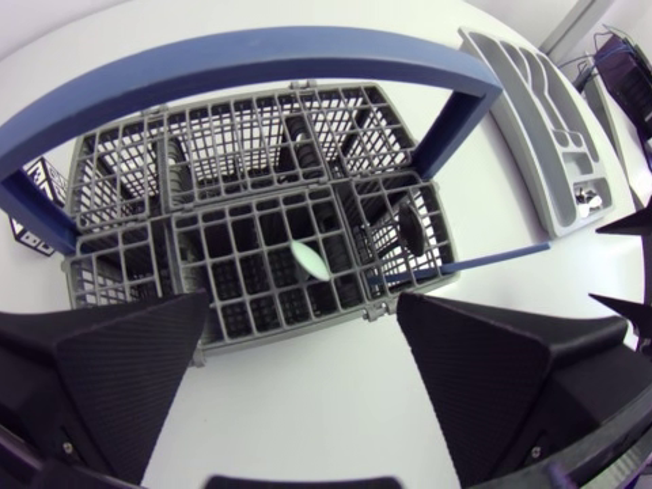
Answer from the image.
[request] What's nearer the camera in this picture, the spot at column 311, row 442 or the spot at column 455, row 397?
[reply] spot at column 455, row 397
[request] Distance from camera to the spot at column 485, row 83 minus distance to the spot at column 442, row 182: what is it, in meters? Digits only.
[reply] -0.240
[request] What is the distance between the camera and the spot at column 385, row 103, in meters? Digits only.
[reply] 0.194
